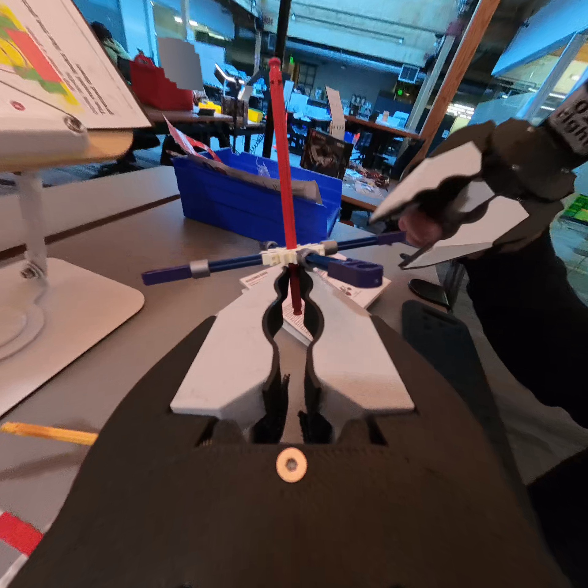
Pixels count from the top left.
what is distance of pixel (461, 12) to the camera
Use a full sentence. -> From the lens, pixel (461, 12) is about 4485mm away.
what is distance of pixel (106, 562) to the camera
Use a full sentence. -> From the lens, pixel (106, 562) is about 38mm away.
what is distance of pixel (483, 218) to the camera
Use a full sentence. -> From the lens, pixel (483, 218) is about 174mm away.
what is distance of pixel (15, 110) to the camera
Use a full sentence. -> From the lens, pixel (15, 110) is about 173mm away.
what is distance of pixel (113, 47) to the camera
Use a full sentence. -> From the lens, pixel (113, 47) is about 2821mm away.
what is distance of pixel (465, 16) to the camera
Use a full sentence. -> From the lens, pixel (465, 16) is about 4565mm away.
